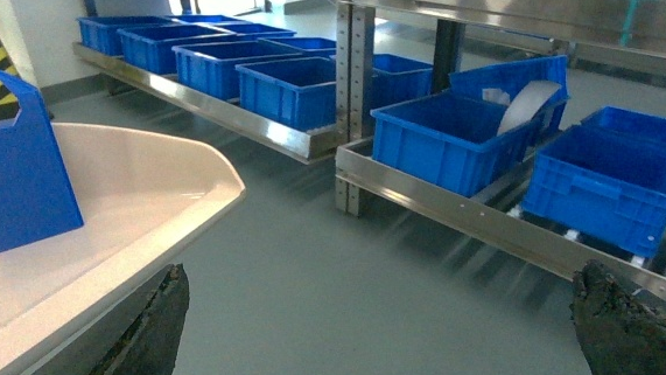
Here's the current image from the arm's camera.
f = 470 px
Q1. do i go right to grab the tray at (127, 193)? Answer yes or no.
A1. No.

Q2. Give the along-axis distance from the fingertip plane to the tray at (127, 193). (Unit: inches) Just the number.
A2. 7.0

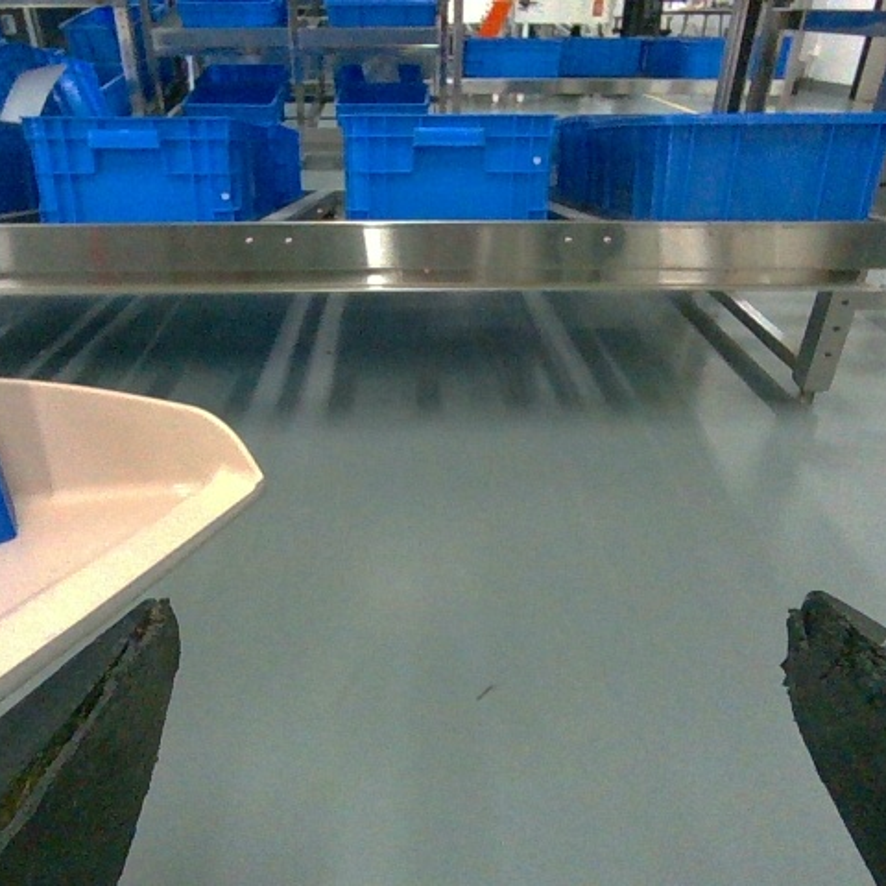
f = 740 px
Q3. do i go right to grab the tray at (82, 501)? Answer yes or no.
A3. No.

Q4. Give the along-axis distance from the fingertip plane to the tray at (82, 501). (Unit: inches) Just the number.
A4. 6.4

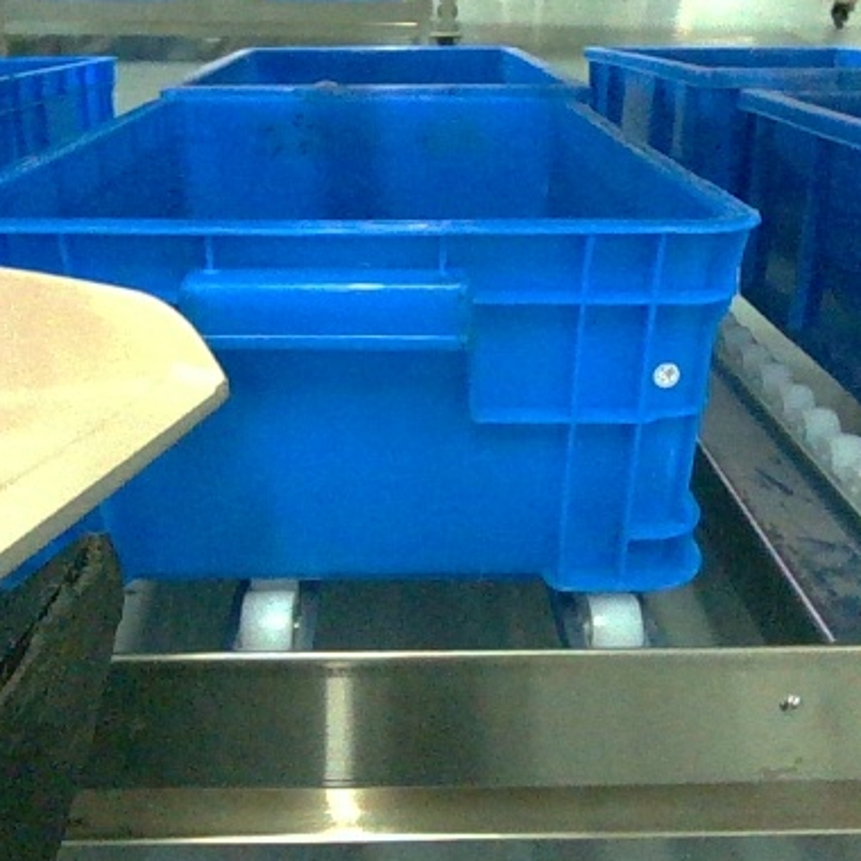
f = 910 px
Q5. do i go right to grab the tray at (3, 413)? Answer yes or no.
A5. No.

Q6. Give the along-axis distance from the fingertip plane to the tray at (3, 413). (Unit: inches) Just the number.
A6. 7.0

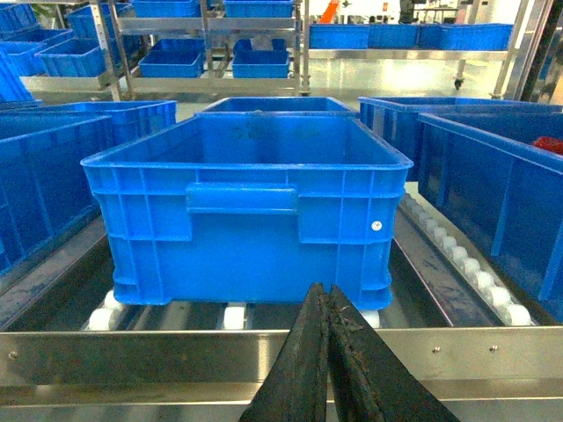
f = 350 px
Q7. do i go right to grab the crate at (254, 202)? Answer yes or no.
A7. No.

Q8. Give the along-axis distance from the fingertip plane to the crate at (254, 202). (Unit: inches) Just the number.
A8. 8.2

